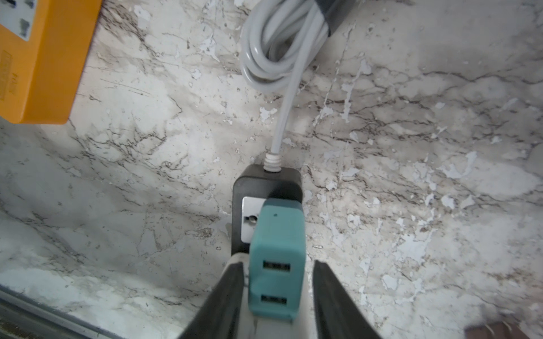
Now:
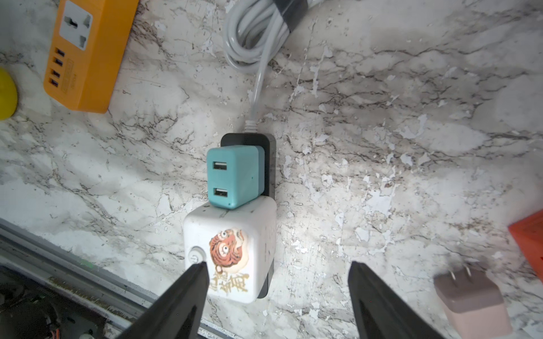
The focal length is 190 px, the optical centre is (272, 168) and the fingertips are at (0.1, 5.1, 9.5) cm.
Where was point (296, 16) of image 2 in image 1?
[337, 20]
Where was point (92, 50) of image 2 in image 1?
[39, 41]
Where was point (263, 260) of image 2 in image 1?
out of view
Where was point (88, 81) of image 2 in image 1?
[36, 84]
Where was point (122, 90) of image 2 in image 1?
[89, 96]
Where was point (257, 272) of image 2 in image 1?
out of view
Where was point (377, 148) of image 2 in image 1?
[415, 187]
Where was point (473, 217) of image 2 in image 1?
[514, 268]
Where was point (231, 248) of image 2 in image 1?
out of view
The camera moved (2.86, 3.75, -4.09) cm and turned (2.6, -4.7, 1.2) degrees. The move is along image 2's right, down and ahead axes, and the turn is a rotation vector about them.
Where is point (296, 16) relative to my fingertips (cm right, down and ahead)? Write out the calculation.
Same point in image 1: (337, 20)
Lens distortion: small
With the camera's turn undone = (337, 20) rotated by (-2.6, 4.7, -1.2) degrees = (349, 28)
Disparity in x = 349 - 296 = 53 px
Pixels from centre = 349 - 272 = 77 px
Depth = (focal length · move right - pixels from centre · move ahead) / disparity = (190 · 2.86 - 77 · (-4.09)) / 53 = (543.4 - (-314.93)) / 53 = 858.33 / 53 = 16.2 cm
Right of the camera ≈ 2.0 cm
Down from the camera ≈ -12.1 cm
From the fingertips = (right, down, depth) - fingertips = (2.0, -12.1, 16.2) - (0.1, 5.1, 9.5) = (1.9, -17.2, 6.7) cm
Would the fingertips close on that exact spot? no
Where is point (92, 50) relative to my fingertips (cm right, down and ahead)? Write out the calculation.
Same point in image 1: (39, 41)
Lens distortion: small, but non-square pixels can throw off triangulation
Estimated depth ≈ 19.2 cm
Right of the camera ≈ -18.4 cm
Down from the camera ≈ -11.2 cm
From the fingertips = (right, down, depth) - fingertips = (-18.4, -11.2, 19.2) - (0.1, 5.1, 9.5) = (-18.5, -16.3, 9.7) cm
Would the fingertips close on that exact spot? no
